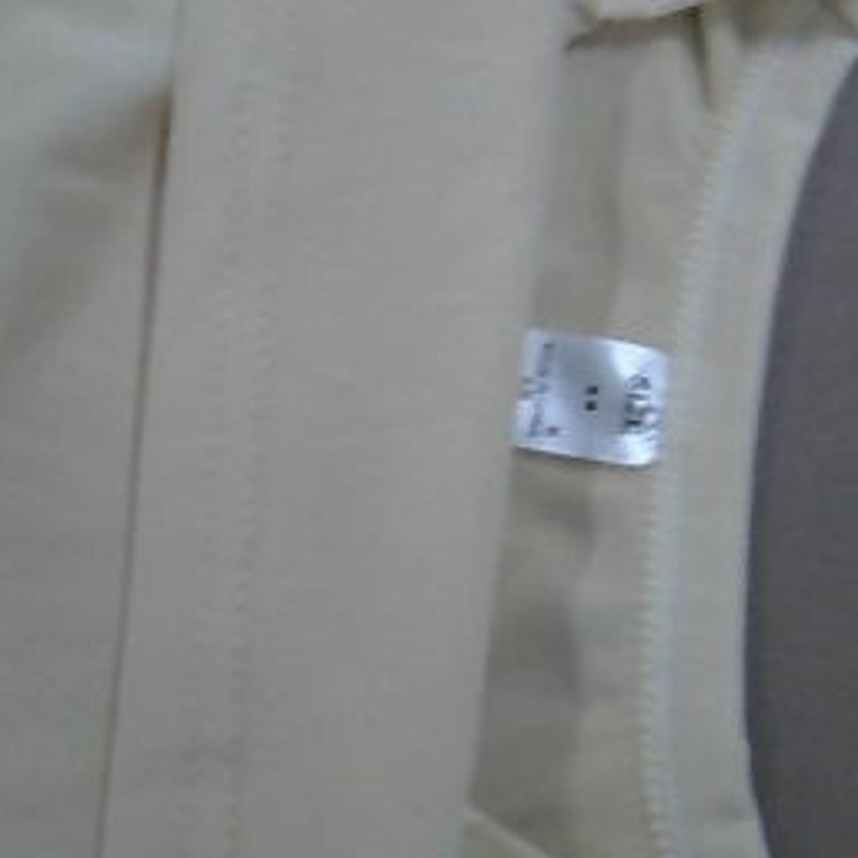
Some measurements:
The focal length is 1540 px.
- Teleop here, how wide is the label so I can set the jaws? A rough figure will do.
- 0.02 meters
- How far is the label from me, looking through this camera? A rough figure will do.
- 0.25 meters
